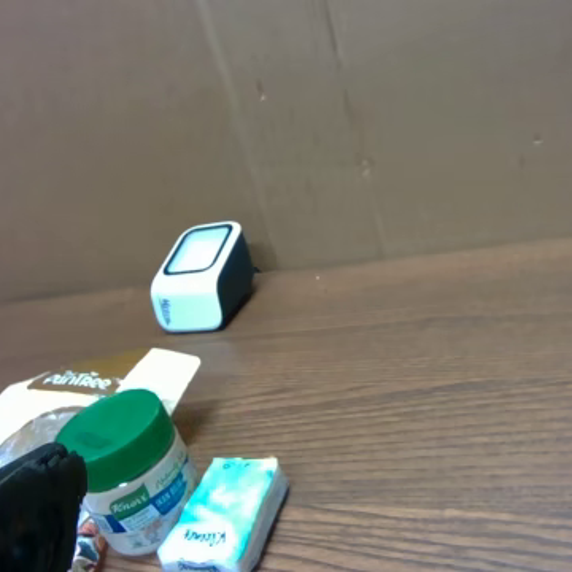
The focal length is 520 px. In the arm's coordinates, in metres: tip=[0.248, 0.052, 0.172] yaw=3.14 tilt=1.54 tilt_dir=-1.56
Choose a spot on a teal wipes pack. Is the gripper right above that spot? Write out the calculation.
Teal wipes pack: pixel (216, 539)
Going straight down, the gripper lands: below the picture
Error right in the picture: about -0.112 m
Error up in the picture: about 0.124 m
Picture right, in the arm's axes = (cos(yaw), sin(yaw)) = (cos(3.14), sin(3.14)) = (-1.000, 0.002)
Picture up, in the arm's axes = (-sin(yaw), cos(yaw)) = (-0.002, -1.000)
Move = error right * picture right + error up * picture up = -0.112 * (-1.000, 0.002) + 0.124 * (-0.002, -1.000) = (0.112, -0.124) m
New position = tip + move = (0.248, 0.052) + (0.112, -0.124) = (0.360, -0.072) m
Distance to move = sqrt(0.112^2 + (-0.124)^2) = 0.167 m
Lined up (within 0.02 m)? 0.167 >= 0.02, so no
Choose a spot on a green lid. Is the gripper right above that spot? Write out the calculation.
Green lid: pixel (121, 431)
Going straight down, the gripper lands: below the picture
Error right in the picture: about -0.163 m
Error up in the picture: about 0.164 m
Picture right, in the arm's axes = (cos(yaw), sin(yaw)) = (cos(3.14), sin(3.14)) = (-1.000, 0.002)
Picture up, in the arm's axes = (-sin(yaw), cos(yaw)) = (-0.002, -1.000)
Move = error right * picture right + error up * picture up = -0.163 * (-1.000, 0.002) + 0.164 * (-0.002, -1.000) = (0.163, -0.164) m
New position = tip + move = (0.248, 0.052) + (0.163, -0.164) = (0.411, -0.112) m
Distance to move = sqrt(0.163^2 + (-0.164)^2) = 0.231 m
Lined up (within 0.02 m)? 0.231 >= 0.02, so no
